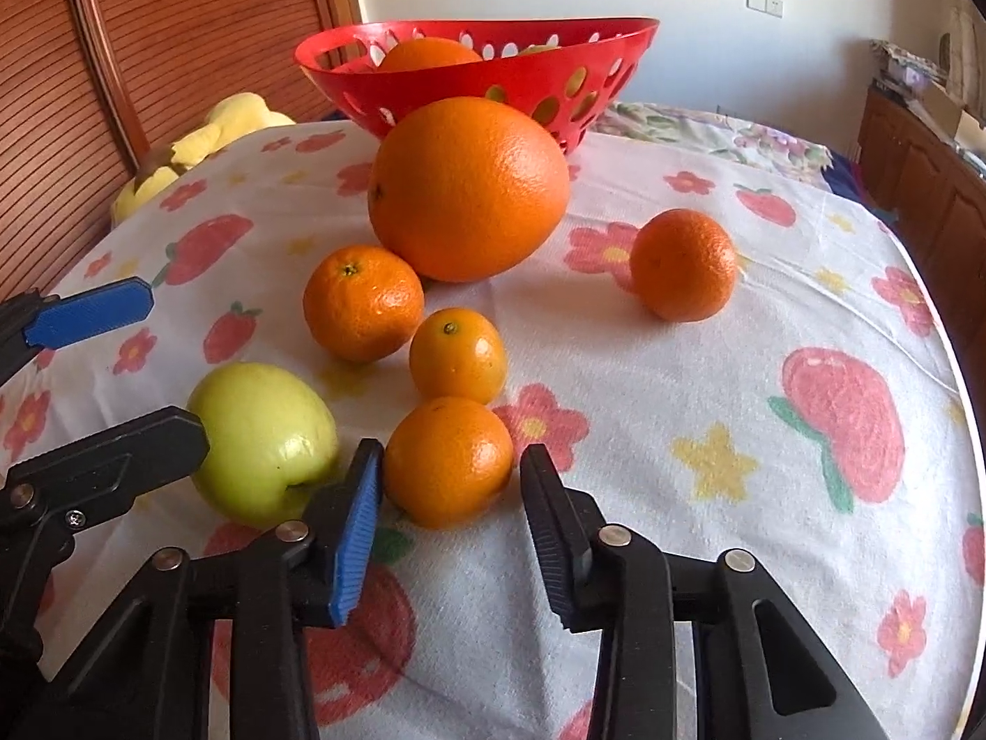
Between the green apple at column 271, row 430 and the small round orange at column 449, row 455, which would min() with key set to pixel x return, the small round orange at column 449, row 455 or the green apple?
the green apple

If the arm is centered on the small round orange at column 449, row 455 and needs to be centered on the green apple, does it move left or right in the camera view?
left

To centre the flowery cloth at column 802, row 427 in the next shot, should the wrist yaw right or left?
right

Suppose someone pokes the flowered cover at column 770, row 150 so it slides left in the picture; does it go toward the centre or away from the centre of the frame?
toward the centre

